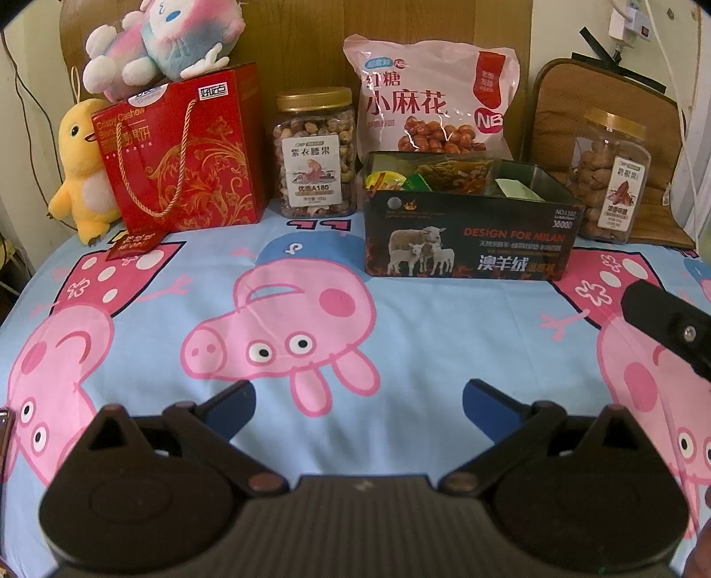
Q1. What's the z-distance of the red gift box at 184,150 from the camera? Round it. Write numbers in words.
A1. Twenty-nine centimetres

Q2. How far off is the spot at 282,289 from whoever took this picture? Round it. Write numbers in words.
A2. Twenty-nine centimetres

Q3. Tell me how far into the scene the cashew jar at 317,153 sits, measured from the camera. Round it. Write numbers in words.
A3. Thirty-four centimetres

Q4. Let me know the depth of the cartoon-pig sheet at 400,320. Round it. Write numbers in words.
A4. Twenty-six centimetres

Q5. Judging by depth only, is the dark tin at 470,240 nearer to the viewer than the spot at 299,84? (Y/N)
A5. Y

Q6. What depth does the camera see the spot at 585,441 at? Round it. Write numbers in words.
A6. Six centimetres

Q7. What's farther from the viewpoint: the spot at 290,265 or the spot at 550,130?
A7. The spot at 550,130

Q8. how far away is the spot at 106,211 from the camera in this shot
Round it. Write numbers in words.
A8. Thirty-seven centimetres

